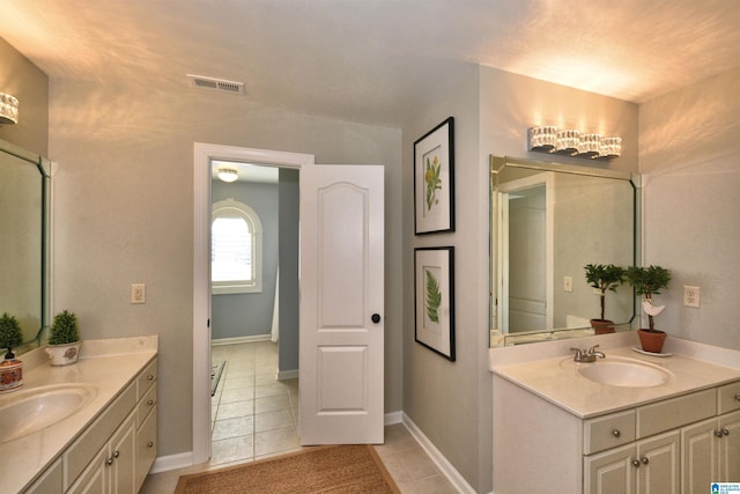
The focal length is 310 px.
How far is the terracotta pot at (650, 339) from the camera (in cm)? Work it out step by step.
Endpoints: (637, 335), (666, 335)
Actual span: about 17.8 cm
Apparent span = 666 - 637 = 29 px
Depth = focal length * actual span / apparent span = 310 * 17.8 / 29 = 190.3 cm
